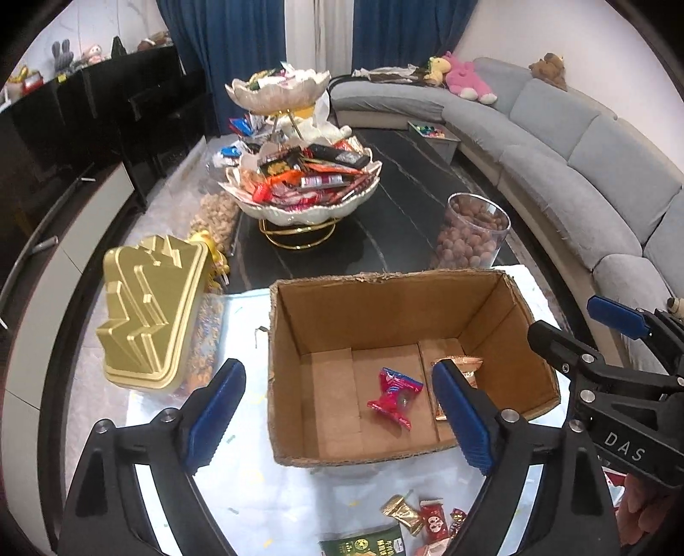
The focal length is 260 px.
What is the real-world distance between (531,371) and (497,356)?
59mm

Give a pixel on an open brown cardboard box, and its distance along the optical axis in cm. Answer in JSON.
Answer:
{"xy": [385, 317], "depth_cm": 27.5}

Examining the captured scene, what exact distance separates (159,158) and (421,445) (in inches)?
82.22

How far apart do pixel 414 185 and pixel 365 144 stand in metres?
0.284

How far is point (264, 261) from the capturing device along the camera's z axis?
0.447 meters

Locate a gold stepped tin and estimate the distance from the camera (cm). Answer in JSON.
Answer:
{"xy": [150, 312], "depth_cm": 22.7}

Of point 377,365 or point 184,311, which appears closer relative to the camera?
point 184,311

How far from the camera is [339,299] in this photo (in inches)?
9.56

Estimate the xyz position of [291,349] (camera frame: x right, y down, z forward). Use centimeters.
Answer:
(-5.0, 6.2, 27.2)

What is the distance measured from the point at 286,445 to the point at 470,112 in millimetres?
1782

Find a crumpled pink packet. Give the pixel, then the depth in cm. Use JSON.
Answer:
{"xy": [396, 398], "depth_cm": 27.8}

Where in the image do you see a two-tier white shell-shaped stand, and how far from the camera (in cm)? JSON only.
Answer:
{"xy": [299, 201], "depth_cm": 39.0}

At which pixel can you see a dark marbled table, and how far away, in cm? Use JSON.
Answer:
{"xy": [402, 223], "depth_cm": 51.1}

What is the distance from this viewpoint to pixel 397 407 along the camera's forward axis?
0.276 metres

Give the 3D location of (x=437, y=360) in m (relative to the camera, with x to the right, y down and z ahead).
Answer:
(0.130, 0.091, 0.321)

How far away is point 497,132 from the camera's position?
3.270 feet

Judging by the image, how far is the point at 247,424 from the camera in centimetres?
28.3

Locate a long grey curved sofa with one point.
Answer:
[577,141]

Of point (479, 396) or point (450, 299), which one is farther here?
point (450, 299)

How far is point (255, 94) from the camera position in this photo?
321 millimetres

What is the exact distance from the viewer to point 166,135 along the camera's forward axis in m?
1.270

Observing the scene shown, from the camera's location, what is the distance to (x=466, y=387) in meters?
0.087

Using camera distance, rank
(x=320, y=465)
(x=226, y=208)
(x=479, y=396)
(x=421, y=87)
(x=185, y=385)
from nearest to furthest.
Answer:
1. (x=479, y=396)
2. (x=320, y=465)
3. (x=185, y=385)
4. (x=226, y=208)
5. (x=421, y=87)
